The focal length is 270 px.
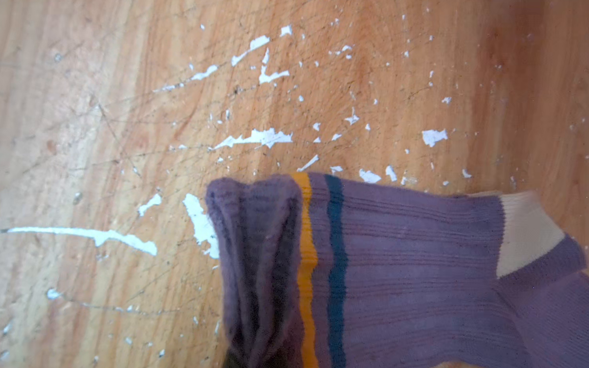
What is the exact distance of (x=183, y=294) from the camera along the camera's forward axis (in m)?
0.104

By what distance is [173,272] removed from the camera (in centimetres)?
10.2

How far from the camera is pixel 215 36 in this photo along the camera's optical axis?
11.8 cm

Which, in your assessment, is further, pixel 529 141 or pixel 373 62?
pixel 529 141

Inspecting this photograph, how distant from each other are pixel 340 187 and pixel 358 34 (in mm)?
80

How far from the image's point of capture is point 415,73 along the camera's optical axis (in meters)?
0.171

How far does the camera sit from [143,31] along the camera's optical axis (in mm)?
104

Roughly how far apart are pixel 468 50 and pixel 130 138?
8.24 inches

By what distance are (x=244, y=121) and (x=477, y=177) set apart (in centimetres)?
15.4

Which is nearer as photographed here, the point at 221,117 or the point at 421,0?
the point at 221,117

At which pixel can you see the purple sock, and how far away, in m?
(417, 276), 0.156 m

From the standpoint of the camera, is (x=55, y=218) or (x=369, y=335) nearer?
(x=55, y=218)

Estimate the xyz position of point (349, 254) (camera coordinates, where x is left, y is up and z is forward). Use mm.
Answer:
(-27, -34, 139)

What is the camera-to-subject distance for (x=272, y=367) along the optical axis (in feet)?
0.238

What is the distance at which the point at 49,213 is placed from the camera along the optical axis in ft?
0.277

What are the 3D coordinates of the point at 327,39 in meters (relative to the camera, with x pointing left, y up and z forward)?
(-0.016, 0.070, 0.145)

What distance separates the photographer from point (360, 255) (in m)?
0.142
